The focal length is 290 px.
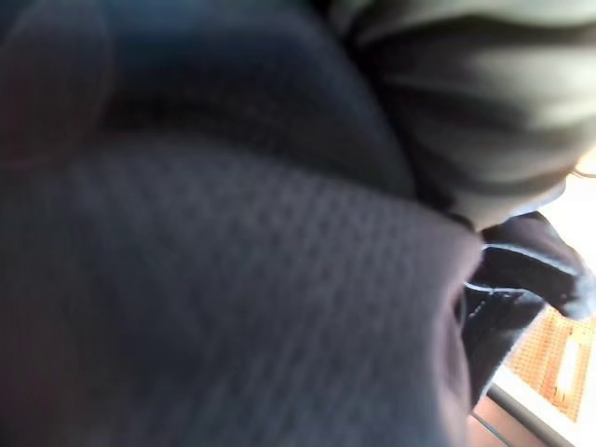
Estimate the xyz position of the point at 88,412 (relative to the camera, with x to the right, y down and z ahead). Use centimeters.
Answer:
(-3.9, 3.1, 5.3)

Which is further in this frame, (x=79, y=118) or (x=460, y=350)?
(x=460, y=350)

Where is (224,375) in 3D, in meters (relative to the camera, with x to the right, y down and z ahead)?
(-0.015, 0.026, 0.056)

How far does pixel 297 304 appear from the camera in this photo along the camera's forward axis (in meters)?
0.063

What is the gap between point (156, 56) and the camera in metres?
0.063

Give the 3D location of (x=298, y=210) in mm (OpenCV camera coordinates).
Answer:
(-1, -7, 68)

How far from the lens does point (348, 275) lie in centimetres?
6.8

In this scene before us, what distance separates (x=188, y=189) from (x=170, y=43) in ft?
0.103

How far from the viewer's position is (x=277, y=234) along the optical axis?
0.065 metres

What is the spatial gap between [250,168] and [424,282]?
0.164 feet

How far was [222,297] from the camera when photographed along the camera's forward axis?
5.9cm

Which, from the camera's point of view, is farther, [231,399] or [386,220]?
[386,220]

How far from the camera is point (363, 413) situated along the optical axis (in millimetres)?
62

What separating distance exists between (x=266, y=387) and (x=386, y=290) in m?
0.035

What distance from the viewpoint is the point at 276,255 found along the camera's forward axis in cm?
6.3

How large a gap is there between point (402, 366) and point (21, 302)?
79mm

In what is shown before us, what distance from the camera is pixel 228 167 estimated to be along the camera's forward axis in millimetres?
65

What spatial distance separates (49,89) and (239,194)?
0.142ft

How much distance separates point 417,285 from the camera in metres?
0.075
